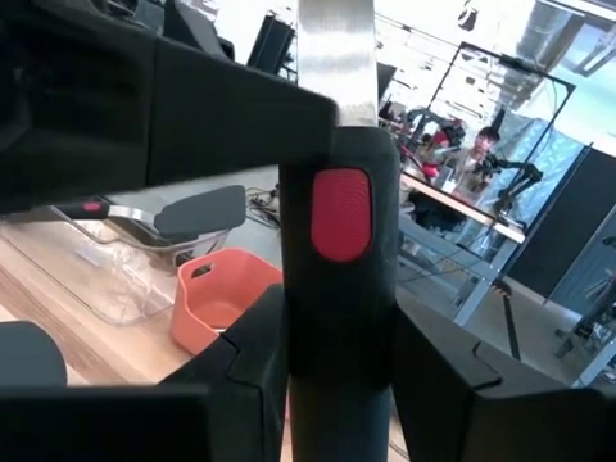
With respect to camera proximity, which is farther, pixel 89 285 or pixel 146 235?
pixel 146 235

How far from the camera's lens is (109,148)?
8.3cm

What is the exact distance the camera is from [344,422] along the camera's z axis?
95mm

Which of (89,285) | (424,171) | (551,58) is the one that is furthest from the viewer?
(551,58)

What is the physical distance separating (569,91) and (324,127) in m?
3.831

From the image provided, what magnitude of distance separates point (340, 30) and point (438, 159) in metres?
3.370

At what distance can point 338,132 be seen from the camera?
87 millimetres

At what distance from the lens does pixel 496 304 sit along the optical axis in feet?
12.718

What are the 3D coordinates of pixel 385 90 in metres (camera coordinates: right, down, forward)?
(0.636, -1.156, 3.468)

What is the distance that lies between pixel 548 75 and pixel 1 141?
3.877 m

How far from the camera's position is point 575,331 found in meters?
3.449

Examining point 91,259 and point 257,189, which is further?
point 257,189

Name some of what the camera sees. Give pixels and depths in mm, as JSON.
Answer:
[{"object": "orange bin", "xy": [220, 302], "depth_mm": 544}]

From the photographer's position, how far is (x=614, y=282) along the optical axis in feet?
10.196

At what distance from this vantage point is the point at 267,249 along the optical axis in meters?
2.974

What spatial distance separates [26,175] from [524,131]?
12.500 ft

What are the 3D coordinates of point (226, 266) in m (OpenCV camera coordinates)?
(-0.104, 0.045, 0.531)

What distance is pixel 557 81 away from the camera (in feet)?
10.552
